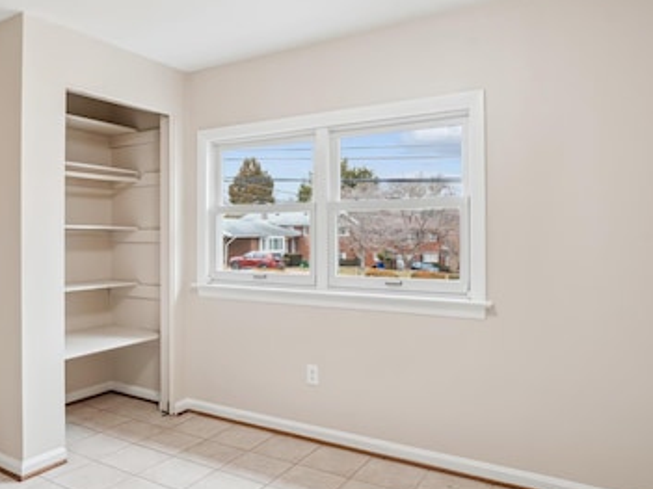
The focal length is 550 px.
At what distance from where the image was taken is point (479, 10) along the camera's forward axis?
3.06m

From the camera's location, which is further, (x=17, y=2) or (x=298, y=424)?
(x=298, y=424)

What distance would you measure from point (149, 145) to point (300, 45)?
1.45 m

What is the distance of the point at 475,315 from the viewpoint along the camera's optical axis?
10.2 feet

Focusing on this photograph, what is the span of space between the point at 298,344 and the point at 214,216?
111 cm

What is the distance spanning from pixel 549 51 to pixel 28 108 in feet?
8.80

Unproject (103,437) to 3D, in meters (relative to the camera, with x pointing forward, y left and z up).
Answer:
(3.38, 1.43, -1.24)

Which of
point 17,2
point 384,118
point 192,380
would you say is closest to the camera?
point 17,2

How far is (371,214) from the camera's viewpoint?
3469mm

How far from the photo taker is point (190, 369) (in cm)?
398

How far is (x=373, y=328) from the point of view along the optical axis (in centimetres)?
337

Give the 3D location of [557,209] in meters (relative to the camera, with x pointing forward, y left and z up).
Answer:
(2.94, -1.08, 0.18)

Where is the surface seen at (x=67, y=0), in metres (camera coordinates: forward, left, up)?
(2.62, 1.33, 1.26)

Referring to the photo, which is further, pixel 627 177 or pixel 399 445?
pixel 399 445

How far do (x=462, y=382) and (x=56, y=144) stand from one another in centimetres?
258

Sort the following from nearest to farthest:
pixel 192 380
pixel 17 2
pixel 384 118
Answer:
1. pixel 17 2
2. pixel 384 118
3. pixel 192 380

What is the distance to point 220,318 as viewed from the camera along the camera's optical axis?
385 centimetres

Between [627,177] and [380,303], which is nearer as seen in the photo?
[627,177]

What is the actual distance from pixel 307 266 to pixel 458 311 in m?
1.00

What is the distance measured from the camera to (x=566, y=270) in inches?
115

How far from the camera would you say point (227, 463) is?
3140 mm

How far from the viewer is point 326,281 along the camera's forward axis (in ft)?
11.7

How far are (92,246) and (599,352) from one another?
3406 mm
